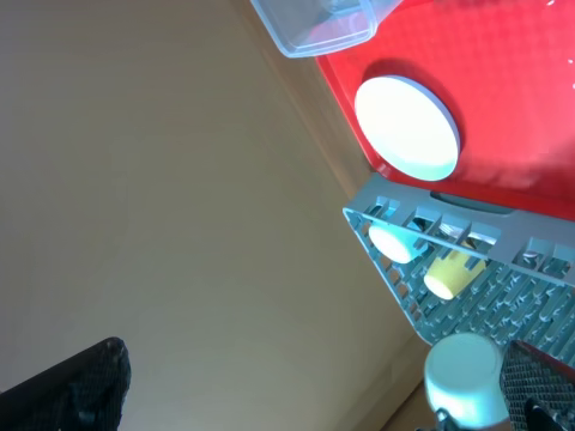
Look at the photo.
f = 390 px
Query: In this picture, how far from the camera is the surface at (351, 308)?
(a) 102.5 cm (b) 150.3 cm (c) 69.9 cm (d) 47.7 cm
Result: a
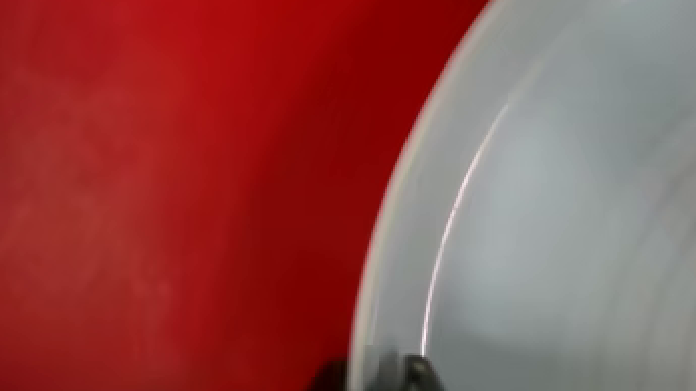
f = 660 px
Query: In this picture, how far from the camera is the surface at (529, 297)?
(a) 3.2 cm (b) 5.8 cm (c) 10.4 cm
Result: c
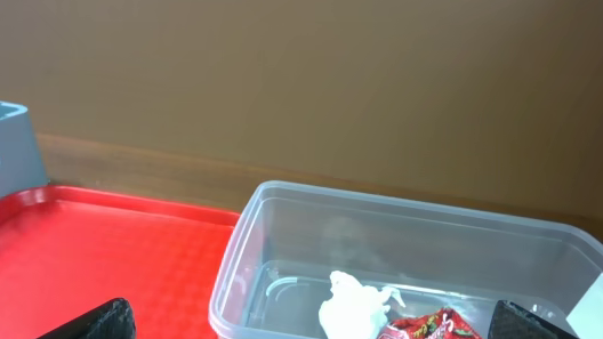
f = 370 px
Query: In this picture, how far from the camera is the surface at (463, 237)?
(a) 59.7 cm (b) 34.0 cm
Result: b
